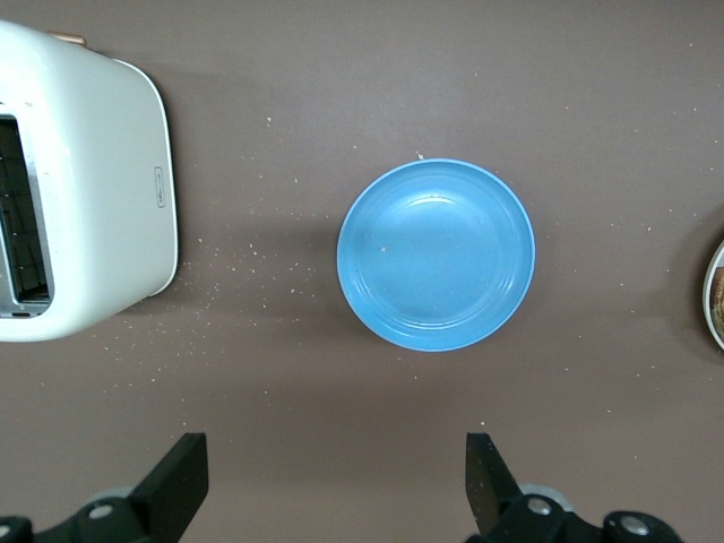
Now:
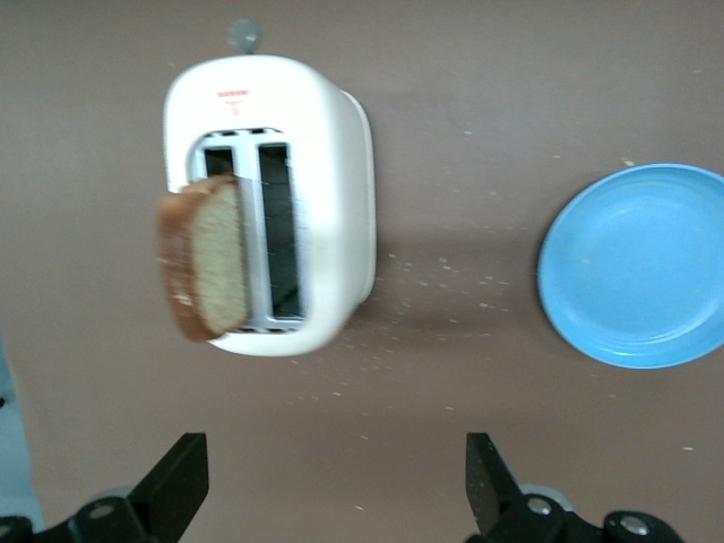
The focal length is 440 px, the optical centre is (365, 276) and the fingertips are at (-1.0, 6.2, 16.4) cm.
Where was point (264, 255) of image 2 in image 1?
[4, 235]
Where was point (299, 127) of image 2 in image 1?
[22, 98]
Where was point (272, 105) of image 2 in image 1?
out of view
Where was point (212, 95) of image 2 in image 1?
out of view
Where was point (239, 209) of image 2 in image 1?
out of view
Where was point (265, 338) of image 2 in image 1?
[8, 323]
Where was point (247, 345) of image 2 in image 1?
out of view
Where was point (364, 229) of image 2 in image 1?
[155, 211]
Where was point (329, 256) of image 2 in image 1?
[71, 238]
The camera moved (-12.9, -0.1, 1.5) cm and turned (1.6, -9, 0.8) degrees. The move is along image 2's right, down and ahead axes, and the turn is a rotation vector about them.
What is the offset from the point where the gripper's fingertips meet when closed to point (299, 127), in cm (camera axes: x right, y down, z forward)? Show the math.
In image 1: (22, 98)
Lens distortion: small
Without the rotation = (22, 98) rotated by (-1.6, 9, -0.8) degrees = (122, 133)
Parallax in x = 122 - 299 = -177 px
Pixels from centre = 122 - 365 = -243 px
Depth = (focal length * move right - pixels from centre * move ahead) / parallax = (440 * (-12.9) - (-243) * 1.5) / (-177) = (-5676 - (-364.5)) / (-177) = -5311.5 / (-177) = 30.0 cm
Right of the camera = (x - centre x) * depth / focal length = (299 - 365) * 30.0 / 440 = -4.5 cm
Down from the camera = (y - centre y) * depth / focal length = (127 - 276) * 30.0 / 440 = -10.2 cm
From the fingertips = (right, down, depth) - fingertips = (-4.5, -10.2, 30.0) - (-1.0, 6.2, 16.4) = (-3.5, -16.4, 13.6) cm
Between the fingers? no
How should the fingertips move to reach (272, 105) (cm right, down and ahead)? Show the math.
In image 1: out of view, so can't triangulate
Estimated depth ~ 29.5 cm
Right of the camera = (x - centre x) * depth / focal length = (272 - 365) * 29.5 / 440 = -6.2 cm
Down from the camera = (y - centre y) * depth / focal length = (105 - 276) * 29.5 / 440 = -11.5 cm
From the fingertips = (right, down, depth) - fingertips = (-6.2, -11.5, 29.5) - (-1.0, 6.2, 16.4) = (-5.2, -17.7, 13.1) cm
Between the fingers? no
